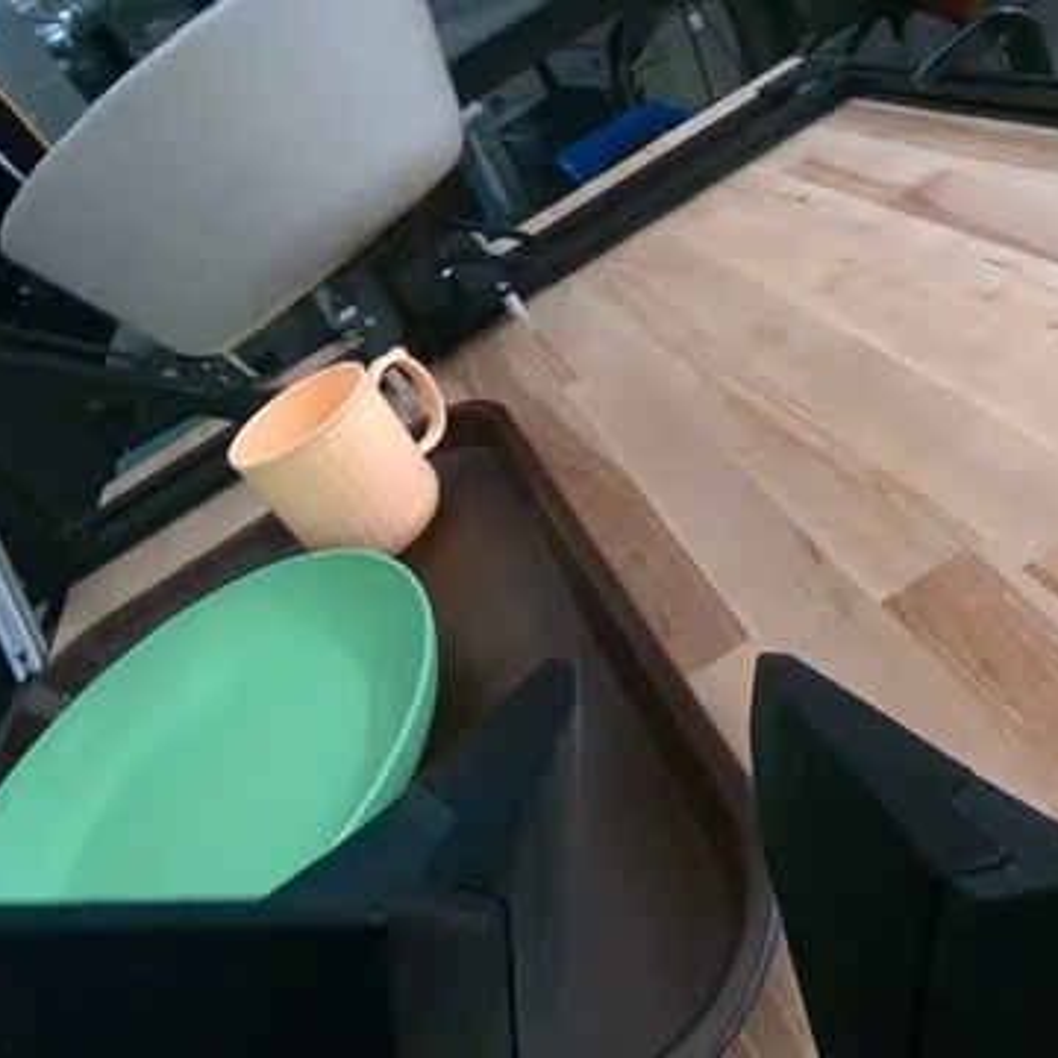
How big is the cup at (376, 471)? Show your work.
Real size: about 11.2 cm
Opposite edges: (298, 383), (425, 526)
Apparent size = sqrt((425 - 298)^2 + (526 - 383)^2) = 191 px
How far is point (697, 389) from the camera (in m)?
0.522
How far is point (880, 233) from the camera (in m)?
0.556
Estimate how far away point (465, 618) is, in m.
0.458
